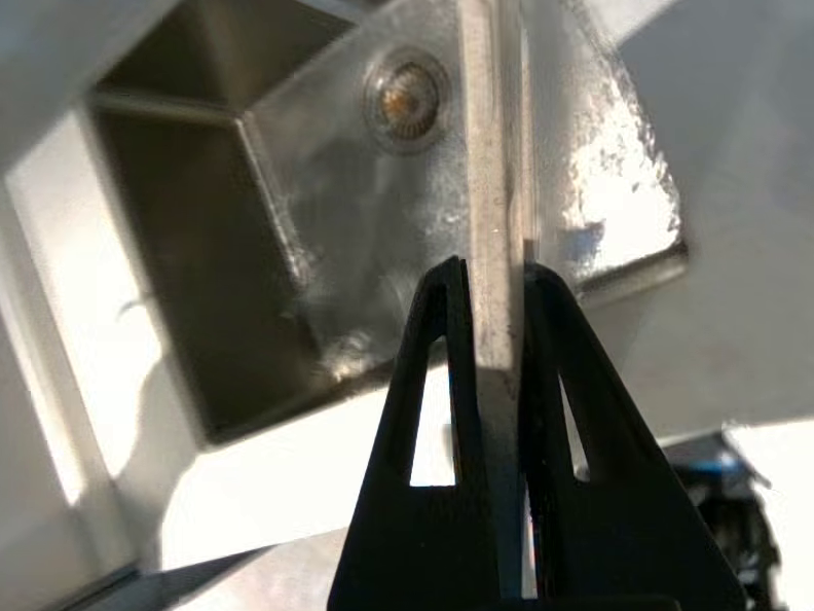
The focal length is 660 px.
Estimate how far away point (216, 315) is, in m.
0.726
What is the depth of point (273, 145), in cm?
82.5
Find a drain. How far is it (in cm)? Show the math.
Location: (409, 80)
Edge pixels: (407, 48), (407, 152)
Apparent size = 152 - 48 = 104 px
Real size: about 11.1 cm
Depth = focal length * real size / apparent size = 660 * 11.1 / 104 = 70.4 cm
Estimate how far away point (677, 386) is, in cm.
42.3
